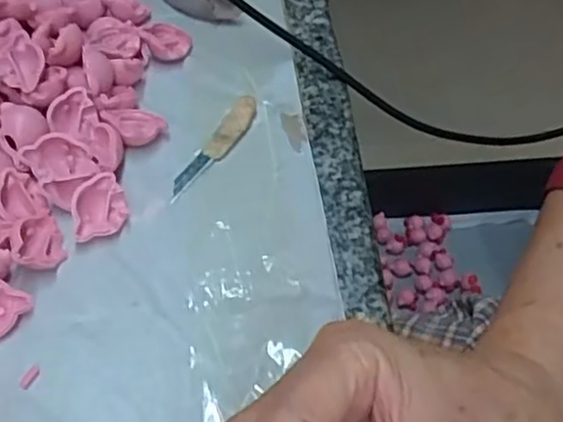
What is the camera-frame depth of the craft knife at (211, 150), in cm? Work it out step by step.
Edge pixels: (254, 98), (174, 200)
True span across the view ≈ 7.5 cm
Apparent span = sqrt((254 - 174)^2 + (200 - 98)^2) = 130 px
Focal length ≈ 680 px
Depth = focal length * true span / apparent span = 680 * 7.5 / 130 = 39.2 cm
